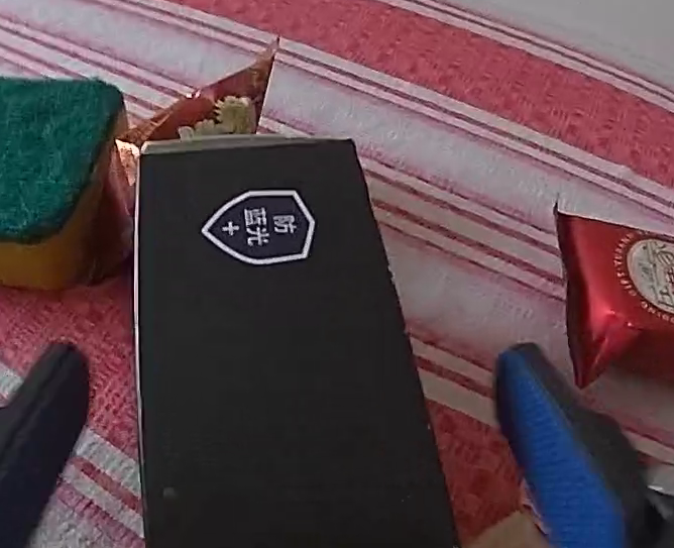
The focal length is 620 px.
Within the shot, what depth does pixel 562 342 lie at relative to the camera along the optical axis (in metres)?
0.159

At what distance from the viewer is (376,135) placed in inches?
7.58

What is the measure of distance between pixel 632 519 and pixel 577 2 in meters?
0.265

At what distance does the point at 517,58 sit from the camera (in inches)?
8.97

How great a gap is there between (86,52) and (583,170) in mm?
186

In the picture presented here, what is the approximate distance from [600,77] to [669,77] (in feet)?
0.131

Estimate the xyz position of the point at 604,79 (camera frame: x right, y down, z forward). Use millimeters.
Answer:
(111, -76, 227)

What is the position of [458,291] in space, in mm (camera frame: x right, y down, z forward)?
(32, 5, 162)

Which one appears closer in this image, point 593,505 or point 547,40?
point 593,505

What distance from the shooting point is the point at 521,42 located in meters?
0.235

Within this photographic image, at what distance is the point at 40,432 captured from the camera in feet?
0.286

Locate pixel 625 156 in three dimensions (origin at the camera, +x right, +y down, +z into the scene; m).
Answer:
(0.104, -0.038, 0.201)

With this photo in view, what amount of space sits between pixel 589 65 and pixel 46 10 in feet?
0.765

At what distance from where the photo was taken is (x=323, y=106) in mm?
200

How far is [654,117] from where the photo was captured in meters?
0.216

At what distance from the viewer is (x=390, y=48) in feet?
0.727

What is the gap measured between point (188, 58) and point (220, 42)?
0.015 meters

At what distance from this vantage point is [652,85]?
22.9 centimetres
